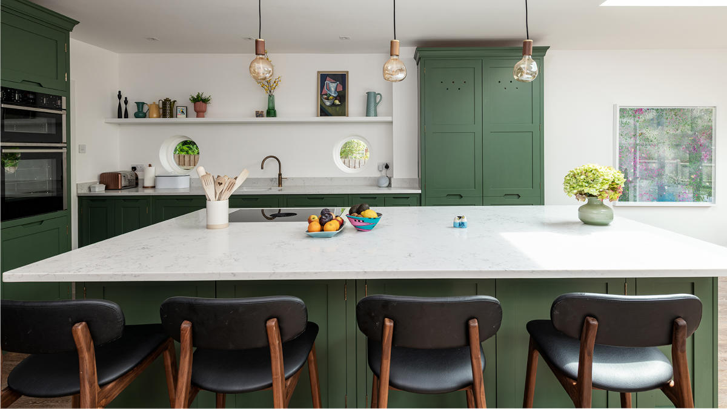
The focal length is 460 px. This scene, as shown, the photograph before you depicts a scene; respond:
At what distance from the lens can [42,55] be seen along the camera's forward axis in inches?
143

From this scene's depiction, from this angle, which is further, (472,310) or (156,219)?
(156,219)

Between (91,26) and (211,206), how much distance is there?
3.09 m

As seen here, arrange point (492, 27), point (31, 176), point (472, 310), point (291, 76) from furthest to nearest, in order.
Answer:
point (291, 76) → point (492, 27) → point (31, 176) → point (472, 310)

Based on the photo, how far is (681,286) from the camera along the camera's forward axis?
1951 millimetres

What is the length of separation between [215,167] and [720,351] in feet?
16.7

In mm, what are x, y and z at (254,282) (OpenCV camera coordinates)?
(-465, 334, 1965)

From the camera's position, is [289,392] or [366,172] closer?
[289,392]

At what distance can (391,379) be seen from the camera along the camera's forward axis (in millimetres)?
1516

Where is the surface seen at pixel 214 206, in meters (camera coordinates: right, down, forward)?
(-0.83, 0.01, 2.56)

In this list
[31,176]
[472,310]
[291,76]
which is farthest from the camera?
[291,76]

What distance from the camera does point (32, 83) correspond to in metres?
3.55

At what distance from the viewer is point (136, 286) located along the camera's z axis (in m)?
2.00

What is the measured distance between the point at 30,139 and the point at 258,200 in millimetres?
2076

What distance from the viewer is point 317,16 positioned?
4.14 m

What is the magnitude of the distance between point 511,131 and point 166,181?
12.7 feet

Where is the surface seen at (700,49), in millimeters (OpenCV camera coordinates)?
(3974, -1821, 5418)

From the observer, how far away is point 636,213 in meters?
5.57

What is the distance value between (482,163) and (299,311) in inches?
155

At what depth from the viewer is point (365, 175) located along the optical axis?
5.63m

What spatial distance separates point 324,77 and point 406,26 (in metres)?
1.37

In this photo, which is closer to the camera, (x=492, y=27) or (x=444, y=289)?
(x=444, y=289)

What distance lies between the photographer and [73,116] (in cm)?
480
